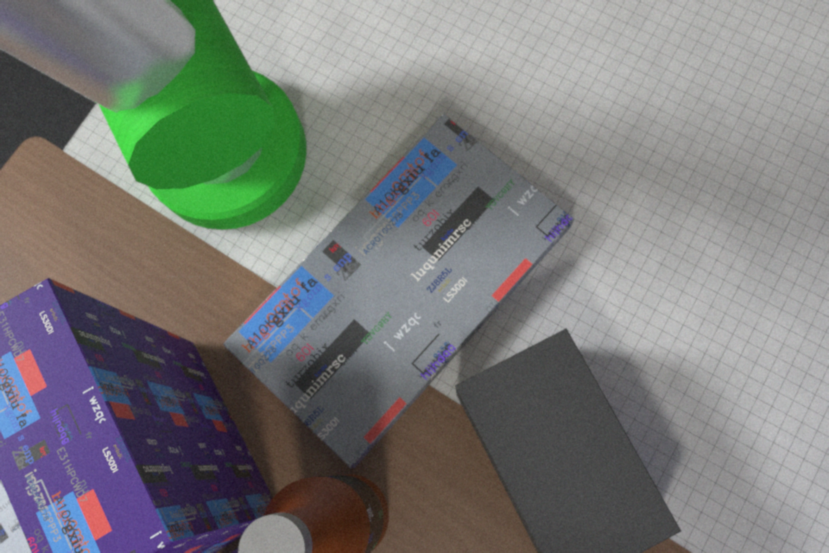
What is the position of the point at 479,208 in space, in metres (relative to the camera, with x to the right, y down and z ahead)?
(0.051, -0.053, 0.589)

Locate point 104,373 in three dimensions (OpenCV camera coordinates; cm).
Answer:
(-16.0, 5.0, 39.3)

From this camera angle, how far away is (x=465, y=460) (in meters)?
0.567

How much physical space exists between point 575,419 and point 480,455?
0.099 m

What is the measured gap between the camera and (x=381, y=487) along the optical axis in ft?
1.859

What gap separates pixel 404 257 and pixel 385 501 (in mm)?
182

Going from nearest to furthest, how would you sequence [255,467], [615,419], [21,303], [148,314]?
[21,303]
[615,419]
[255,467]
[148,314]

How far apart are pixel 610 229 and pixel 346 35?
0.280 m

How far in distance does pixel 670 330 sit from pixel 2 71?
139.5 centimetres

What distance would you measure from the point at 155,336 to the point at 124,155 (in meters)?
0.122

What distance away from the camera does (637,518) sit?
47.9 centimetres

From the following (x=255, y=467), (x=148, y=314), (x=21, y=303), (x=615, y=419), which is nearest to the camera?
(x=21, y=303)

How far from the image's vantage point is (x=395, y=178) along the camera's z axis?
59.9 centimetres

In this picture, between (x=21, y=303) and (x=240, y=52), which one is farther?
(x=240, y=52)

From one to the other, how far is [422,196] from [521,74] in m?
0.144

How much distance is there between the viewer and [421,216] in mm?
590

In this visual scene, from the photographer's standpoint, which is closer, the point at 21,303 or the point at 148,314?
the point at 21,303

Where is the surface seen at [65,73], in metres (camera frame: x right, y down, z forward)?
(-0.188, -0.109, 0.409)

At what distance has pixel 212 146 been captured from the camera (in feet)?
1.663

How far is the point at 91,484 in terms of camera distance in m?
0.366

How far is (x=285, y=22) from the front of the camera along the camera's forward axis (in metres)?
0.667

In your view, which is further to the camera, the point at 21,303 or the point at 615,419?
the point at 615,419

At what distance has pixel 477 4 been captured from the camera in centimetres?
65.9
